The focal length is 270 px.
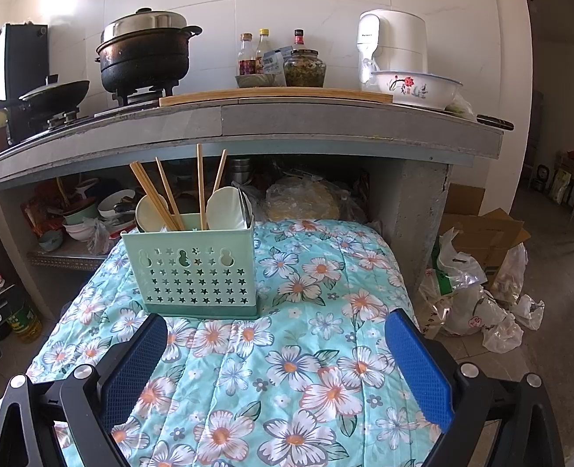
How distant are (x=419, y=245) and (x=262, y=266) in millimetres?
418

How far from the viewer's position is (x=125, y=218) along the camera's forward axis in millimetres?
737

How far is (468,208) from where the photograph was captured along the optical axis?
1.125 meters

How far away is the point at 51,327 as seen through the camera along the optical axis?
0.817 metres

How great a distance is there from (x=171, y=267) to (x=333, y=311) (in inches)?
9.27

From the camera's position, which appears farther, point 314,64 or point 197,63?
point 197,63

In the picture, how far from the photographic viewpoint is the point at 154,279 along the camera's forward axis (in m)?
0.344

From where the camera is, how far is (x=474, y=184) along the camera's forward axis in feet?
3.593

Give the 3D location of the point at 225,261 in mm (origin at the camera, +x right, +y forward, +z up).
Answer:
(-79, 337, -36)

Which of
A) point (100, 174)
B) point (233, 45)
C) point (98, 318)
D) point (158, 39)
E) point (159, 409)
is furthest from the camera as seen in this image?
point (100, 174)

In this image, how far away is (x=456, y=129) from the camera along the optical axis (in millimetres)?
441

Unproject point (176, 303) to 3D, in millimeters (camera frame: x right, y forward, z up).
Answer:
(-161, 363, -102)

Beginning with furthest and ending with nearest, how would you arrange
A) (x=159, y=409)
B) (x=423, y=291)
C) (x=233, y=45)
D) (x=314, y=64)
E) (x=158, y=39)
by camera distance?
(x=233, y=45) > (x=423, y=291) > (x=314, y=64) > (x=158, y=39) > (x=159, y=409)

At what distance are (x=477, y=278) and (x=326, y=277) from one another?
0.538 meters

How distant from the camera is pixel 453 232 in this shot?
2.257 feet

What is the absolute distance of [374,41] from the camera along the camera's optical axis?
0.583 m

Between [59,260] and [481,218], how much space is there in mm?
1509

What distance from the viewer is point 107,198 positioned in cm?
81.8

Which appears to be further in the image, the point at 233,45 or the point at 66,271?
the point at 66,271

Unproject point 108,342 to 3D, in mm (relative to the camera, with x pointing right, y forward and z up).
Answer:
(-263, 311, -160)

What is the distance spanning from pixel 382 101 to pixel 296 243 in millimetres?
327

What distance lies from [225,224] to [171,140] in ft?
0.746

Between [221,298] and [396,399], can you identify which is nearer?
[396,399]
